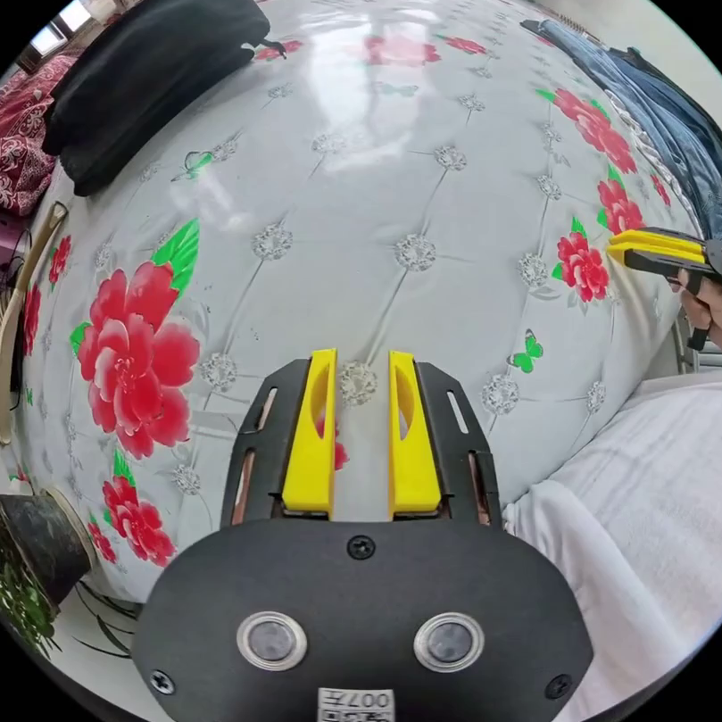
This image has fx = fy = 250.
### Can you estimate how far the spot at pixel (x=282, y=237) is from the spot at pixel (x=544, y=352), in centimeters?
28.4 cm

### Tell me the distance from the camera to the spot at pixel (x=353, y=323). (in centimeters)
21.8 cm

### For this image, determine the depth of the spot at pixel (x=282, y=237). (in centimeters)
21.7 cm

